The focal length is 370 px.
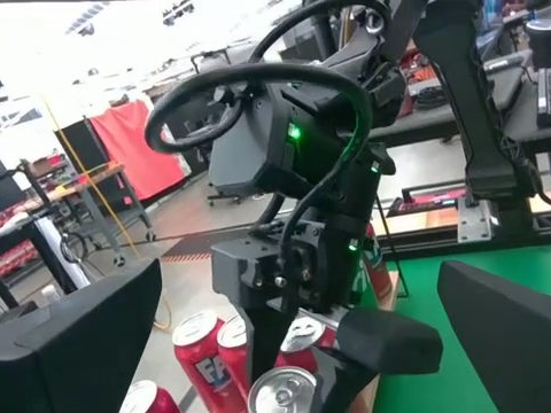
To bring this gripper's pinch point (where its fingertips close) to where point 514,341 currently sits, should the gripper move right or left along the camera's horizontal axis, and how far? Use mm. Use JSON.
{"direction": "right", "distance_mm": 44}

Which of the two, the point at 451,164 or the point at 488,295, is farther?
the point at 451,164

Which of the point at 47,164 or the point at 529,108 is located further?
the point at 47,164

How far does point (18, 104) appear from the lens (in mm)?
4883

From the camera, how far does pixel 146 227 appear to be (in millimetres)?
4541

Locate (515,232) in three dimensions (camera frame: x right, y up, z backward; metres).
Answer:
(0.381, -0.041, -0.592)

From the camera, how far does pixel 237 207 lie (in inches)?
166.46

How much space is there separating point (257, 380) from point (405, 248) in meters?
0.459

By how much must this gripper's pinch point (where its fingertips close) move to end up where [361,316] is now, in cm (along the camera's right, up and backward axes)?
(4.4, -4.6, -11.5)

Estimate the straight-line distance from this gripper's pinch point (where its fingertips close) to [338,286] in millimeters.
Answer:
159

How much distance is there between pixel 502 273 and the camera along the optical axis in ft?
1.814

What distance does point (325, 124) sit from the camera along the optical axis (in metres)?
0.244

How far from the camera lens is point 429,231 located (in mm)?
704

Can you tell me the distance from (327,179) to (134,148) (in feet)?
18.319

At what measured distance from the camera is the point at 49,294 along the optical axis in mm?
3182

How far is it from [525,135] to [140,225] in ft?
14.615

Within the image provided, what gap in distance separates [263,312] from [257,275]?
0.088 meters

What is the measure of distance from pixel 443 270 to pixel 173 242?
4052 mm

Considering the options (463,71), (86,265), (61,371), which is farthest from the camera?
(86,265)

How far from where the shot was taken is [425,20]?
1.469 ft

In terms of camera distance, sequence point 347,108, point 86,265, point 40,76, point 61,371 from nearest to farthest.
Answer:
point 61,371 → point 347,108 → point 86,265 → point 40,76

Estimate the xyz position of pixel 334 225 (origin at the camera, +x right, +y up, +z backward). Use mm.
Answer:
(41, -13, -260)

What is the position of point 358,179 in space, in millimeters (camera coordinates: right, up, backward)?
(59, 19, -266)

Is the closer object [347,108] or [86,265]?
[347,108]

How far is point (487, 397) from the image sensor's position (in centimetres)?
39.3

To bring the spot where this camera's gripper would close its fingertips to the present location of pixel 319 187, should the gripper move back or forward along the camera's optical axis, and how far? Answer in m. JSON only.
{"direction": "forward", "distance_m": 0.129}

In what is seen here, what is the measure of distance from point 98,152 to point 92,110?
2.493ft
